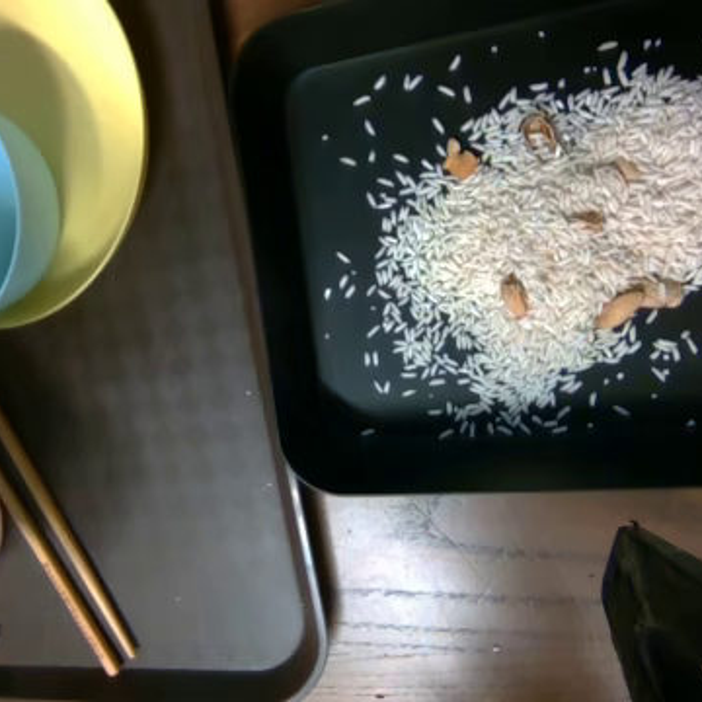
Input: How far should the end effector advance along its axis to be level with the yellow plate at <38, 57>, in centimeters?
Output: 26.0 cm
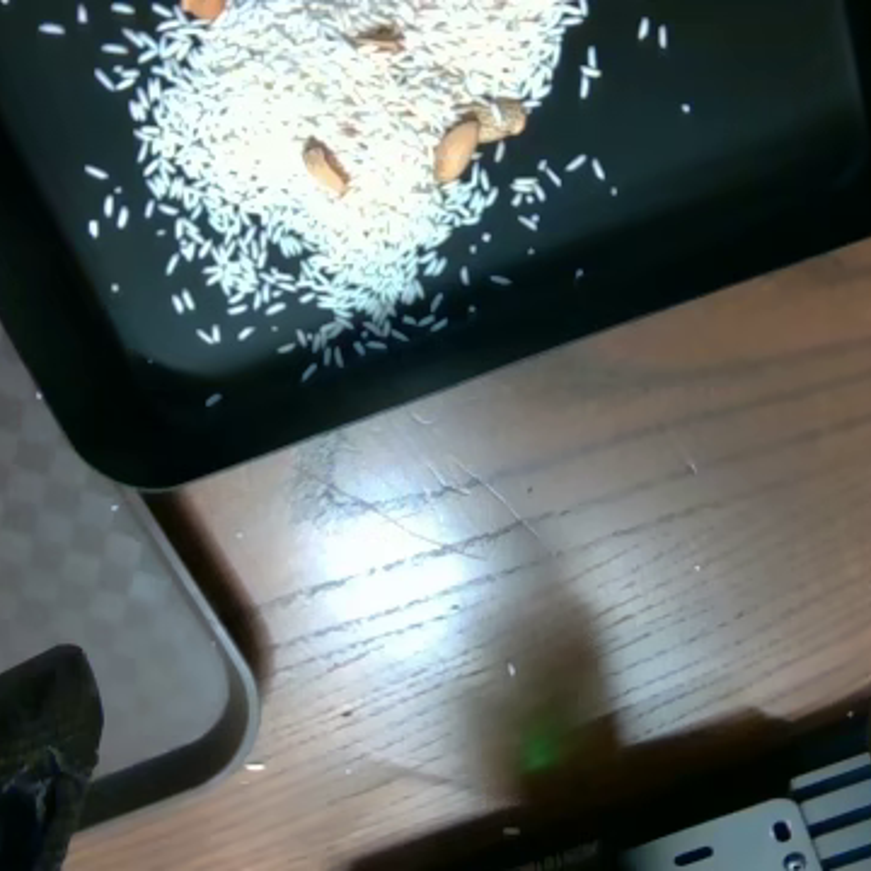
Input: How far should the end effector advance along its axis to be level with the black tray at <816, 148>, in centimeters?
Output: 19.2 cm
